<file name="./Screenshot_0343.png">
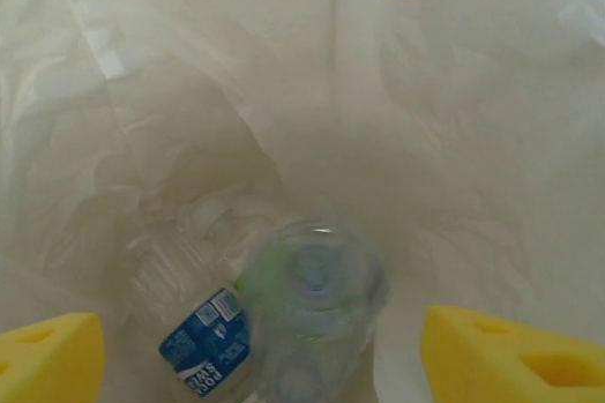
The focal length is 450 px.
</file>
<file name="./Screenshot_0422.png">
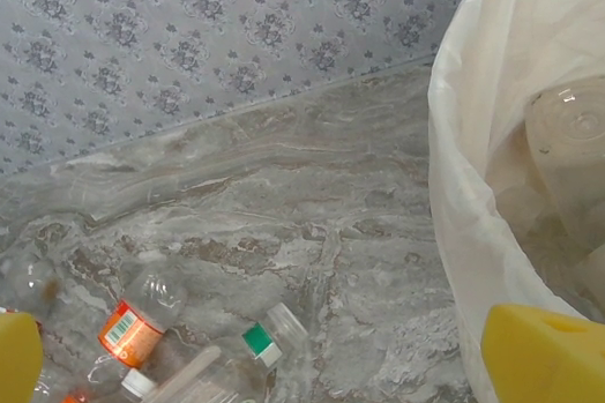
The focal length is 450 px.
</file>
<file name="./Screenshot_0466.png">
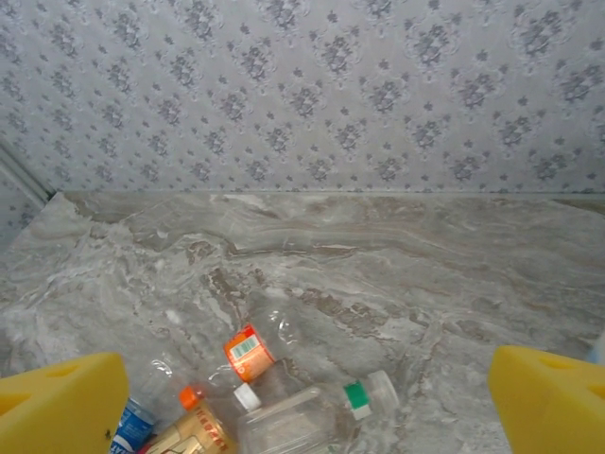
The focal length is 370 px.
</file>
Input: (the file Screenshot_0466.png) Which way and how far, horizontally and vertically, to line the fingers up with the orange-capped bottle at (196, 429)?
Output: 4 inches left, 10 inches down
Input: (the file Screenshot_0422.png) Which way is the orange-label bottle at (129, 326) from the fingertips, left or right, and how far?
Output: 5 inches left
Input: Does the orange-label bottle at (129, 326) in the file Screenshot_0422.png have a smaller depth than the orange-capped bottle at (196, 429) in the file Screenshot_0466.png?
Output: no
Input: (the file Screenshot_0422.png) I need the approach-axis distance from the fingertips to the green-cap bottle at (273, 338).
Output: 9 inches
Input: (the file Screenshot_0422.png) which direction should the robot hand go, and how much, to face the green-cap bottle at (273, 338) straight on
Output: 1 inch right, 9 inches down
